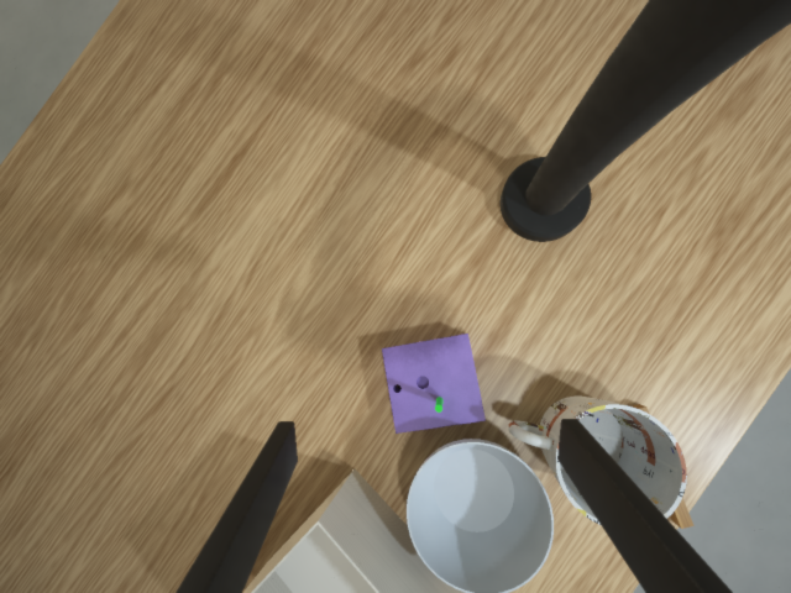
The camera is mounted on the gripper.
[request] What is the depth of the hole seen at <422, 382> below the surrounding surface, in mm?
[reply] 9
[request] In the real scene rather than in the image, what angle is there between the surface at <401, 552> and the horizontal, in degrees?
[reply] 90
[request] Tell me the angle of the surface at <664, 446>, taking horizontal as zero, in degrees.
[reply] 87
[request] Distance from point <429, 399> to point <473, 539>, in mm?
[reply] 144
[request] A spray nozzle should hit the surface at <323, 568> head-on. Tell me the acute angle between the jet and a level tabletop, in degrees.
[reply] 90
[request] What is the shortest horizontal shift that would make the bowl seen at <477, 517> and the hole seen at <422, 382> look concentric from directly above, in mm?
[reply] 120
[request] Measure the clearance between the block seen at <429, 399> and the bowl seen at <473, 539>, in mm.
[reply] 15
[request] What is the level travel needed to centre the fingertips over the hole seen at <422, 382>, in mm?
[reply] 17
